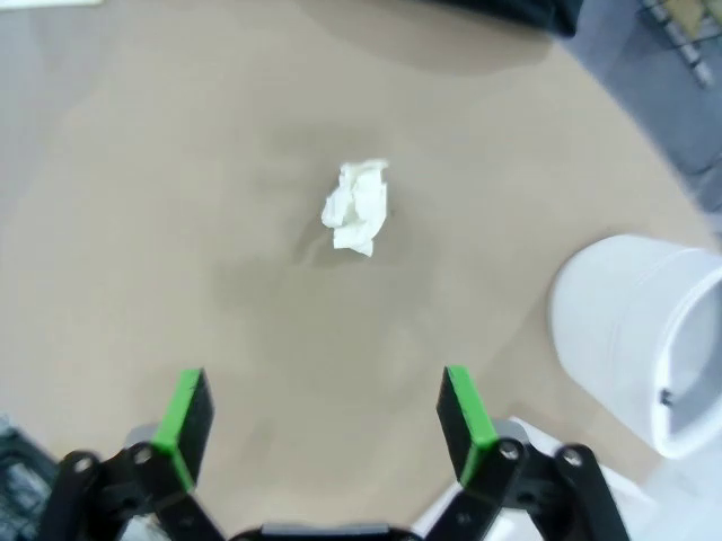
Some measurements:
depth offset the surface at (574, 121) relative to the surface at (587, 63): -839 mm
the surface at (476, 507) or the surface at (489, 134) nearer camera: the surface at (476, 507)
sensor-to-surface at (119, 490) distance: 81 mm
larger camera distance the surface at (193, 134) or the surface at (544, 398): the surface at (544, 398)
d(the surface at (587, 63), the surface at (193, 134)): 1404 mm
